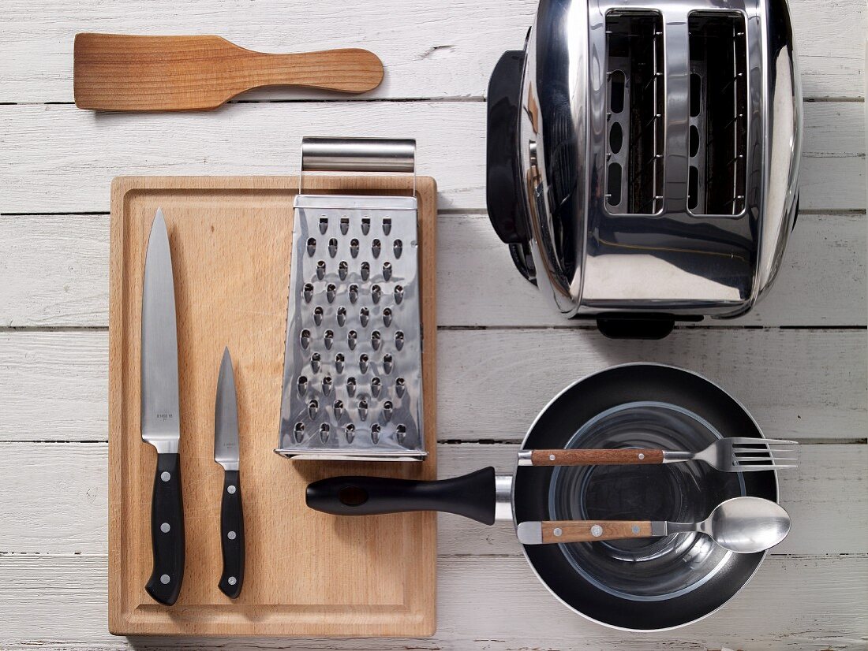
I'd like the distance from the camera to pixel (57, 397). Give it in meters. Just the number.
0.796
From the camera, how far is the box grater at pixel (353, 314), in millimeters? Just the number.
714
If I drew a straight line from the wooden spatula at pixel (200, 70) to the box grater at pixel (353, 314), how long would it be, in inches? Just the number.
9.5
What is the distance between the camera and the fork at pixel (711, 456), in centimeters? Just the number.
74.9
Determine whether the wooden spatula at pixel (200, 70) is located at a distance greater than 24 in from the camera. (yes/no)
Yes
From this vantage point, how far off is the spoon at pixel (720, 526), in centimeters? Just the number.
74.8
